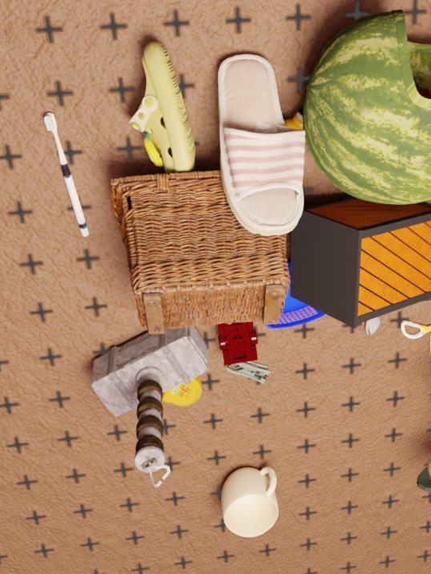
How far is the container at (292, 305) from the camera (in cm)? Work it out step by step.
Edges: (288, 288), (325, 315)
True span across the line of sight ≈ 7.2 cm
Span in the image = √((325 - 288)² + (315 - 288)²) = 46 px
Focal length ≈ 730 px
Distance = focal length × true span / span in the image = 730 × 7.2 / 46 = 114.3 cm
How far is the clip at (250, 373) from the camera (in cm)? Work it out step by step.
Edges: (226, 365), (266, 380)
True span across the line of sight ≈ 7.3 cm
Span in the image = √((266 - 226)² + (380 - 365)²) = 43 px
Distance = focal length × true span / span in the image = 730 × 7.3 / 43 = 123.9 cm
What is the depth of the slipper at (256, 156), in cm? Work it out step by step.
Edges: (259, 55), (265, 236)
True span across the line of sight ≈ 24.0 cm
Span in the image = √((265 - 259)² + (236 - 55)²) = 181 px
Distance = focal length × true span / span in the image = 730 × 24.0 / 181 = 96.8 cm
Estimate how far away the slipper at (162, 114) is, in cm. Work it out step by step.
Edges: (147, 43), (181, 171)
True span across the line of sight ≈ 18.0 cm
Span in the image = √((181 - 147)² + (171 - 43)²) = 132 px
Distance = focal length × true span / span in the image = 730 × 18.0 / 132 = 99.5 cm
